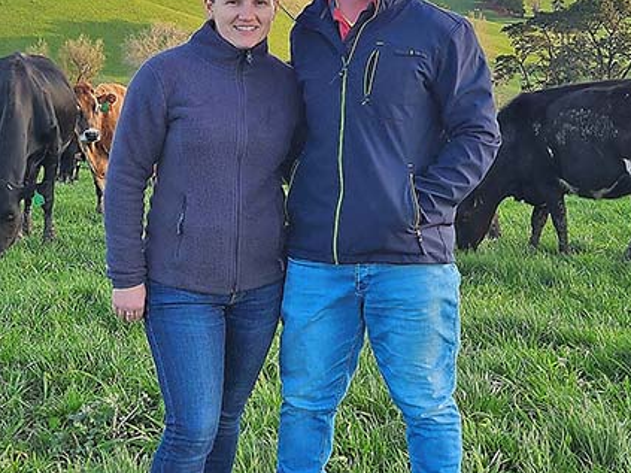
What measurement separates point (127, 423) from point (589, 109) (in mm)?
7248

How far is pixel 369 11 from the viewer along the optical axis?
144 inches

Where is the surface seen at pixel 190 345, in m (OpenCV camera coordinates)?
(-0.48, 0.41, 3.58)

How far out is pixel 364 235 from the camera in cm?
357

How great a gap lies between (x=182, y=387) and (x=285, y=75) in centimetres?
131

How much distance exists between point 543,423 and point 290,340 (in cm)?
202

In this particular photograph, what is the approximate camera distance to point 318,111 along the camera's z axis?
366cm

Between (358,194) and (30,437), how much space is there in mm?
2755

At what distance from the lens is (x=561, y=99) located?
1085 cm

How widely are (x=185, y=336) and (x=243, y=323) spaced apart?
11.0 inches

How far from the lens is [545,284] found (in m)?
8.85

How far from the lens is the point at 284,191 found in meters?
3.93

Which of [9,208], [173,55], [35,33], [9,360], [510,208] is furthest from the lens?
[35,33]

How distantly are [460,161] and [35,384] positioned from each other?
3.50 metres

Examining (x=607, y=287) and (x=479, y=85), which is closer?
(x=479, y=85)

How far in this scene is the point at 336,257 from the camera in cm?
361

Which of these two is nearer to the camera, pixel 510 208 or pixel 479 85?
pixel 479 85

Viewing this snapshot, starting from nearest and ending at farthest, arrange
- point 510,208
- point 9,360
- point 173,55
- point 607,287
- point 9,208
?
point 173,55 < point 9,360 < point 607,287 < point 9,208 < point 510,208

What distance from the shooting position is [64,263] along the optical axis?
9.79 meters

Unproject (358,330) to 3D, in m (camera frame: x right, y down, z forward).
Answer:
(0.18, 0.39, 3.86)

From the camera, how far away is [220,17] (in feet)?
11.6

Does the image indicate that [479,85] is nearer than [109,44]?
Yes

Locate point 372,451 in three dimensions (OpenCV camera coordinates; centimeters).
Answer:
(30, 111, 487)
